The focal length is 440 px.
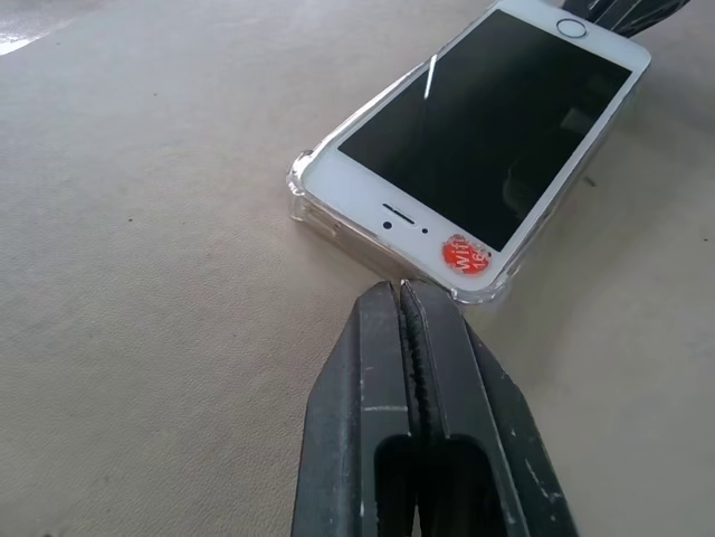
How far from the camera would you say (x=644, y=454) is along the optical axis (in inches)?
3.75

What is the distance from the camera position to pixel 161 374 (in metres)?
0.093

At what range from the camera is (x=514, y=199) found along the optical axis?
0.376 ft

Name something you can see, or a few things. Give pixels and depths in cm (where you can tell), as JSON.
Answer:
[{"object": "thin clear plastic phone case", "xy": [299, 197]}, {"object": "small red round sticker", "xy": [467, 254], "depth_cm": 10.7}]

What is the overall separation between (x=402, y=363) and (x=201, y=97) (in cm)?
11.3

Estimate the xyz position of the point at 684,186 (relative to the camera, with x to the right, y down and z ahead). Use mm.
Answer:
(106, -27, 141)

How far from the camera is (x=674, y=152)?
0.488 feet

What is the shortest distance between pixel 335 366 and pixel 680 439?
8.5 cm

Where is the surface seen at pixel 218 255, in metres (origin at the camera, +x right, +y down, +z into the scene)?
(-0.035, -0.004, 0.110)

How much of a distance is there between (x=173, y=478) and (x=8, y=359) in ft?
0.147

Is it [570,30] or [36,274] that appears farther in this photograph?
[570,30]

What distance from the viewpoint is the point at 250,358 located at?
97 millimetres

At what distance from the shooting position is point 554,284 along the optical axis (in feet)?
0.382

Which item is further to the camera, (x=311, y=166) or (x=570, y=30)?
(x=570, y=30)

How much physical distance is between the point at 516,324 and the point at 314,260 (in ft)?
0.174

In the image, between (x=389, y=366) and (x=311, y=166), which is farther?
(x=311, y=166)

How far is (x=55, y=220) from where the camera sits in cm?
10.9

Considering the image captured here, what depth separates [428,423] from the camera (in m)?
0.059
